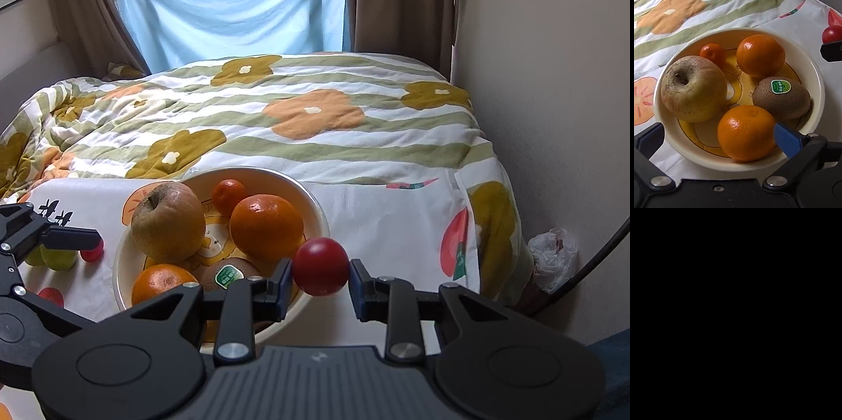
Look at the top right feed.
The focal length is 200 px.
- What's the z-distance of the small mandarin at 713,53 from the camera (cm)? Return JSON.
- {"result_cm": 26.1}
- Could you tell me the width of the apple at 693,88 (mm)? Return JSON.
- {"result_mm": 74}
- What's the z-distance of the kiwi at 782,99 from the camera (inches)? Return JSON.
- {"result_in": 7.6}
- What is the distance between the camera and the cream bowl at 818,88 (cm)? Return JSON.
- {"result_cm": 20.4}
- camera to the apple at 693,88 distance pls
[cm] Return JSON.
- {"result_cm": 19.0}
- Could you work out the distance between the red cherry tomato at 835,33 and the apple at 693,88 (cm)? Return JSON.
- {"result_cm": 14.9}
